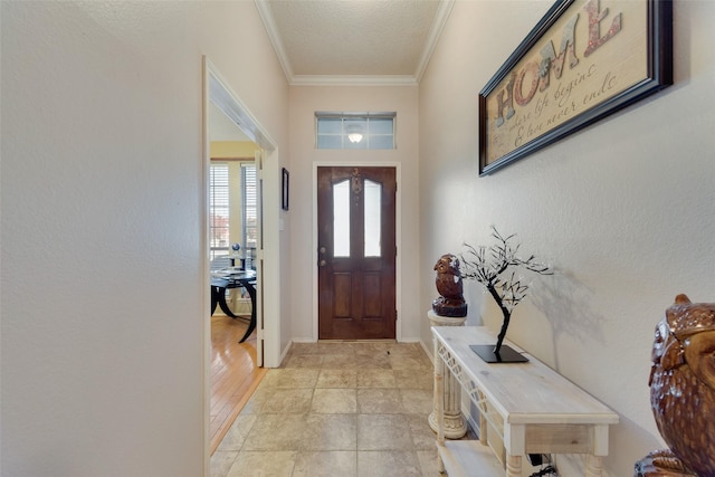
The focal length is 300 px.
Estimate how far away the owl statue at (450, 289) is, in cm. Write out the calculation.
Opposite edges: (450, 253), (449, 317)
Real size ≈ 39.9 cm
Size in the image = √((450 − 449)² + (317 − 253)²) = 64 px
Depth = focal length × real size / size in the image = 300 × 39.9 / 64 = 187.0 cm
